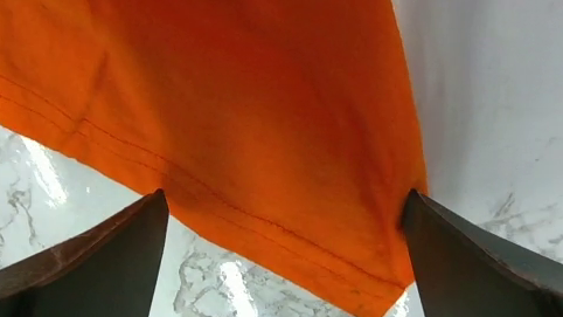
fingertip-to-bright orange t-shirt @ (181, 18) lateral offset (cm; use signs: + is right) = -2.8
forward fingertip travel left to the bright orange t-shirt @ (181, 18) (cm) = 2.7
